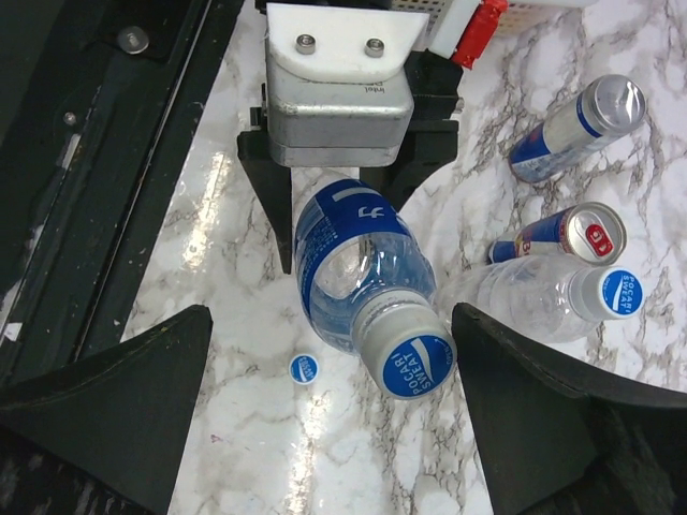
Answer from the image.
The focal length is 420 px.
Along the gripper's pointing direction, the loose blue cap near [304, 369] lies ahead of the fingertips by ninety-two millimetres.
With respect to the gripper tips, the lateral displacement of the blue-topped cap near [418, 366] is twenty-nine millimetres to the right.
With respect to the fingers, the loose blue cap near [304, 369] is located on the left.
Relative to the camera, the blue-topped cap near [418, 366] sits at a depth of one hundred thirty-four millimetres.
